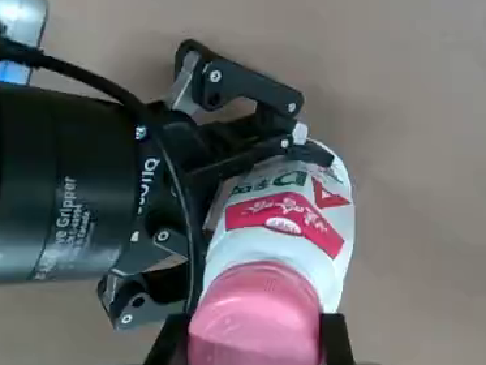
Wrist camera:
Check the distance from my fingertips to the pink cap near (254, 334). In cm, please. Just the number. 1.9
